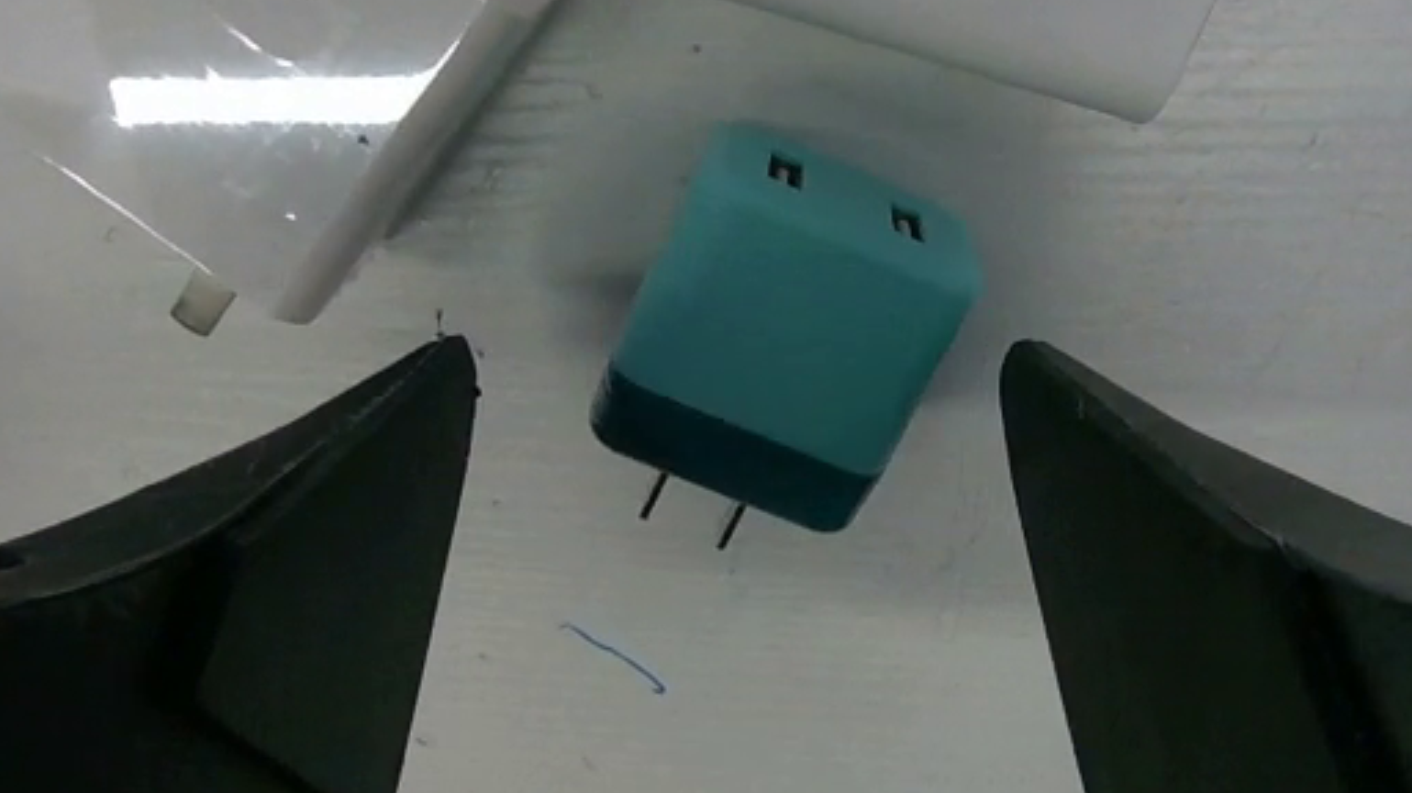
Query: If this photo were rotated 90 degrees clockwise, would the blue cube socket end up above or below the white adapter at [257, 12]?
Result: Below.
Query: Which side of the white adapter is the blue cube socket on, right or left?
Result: Right.
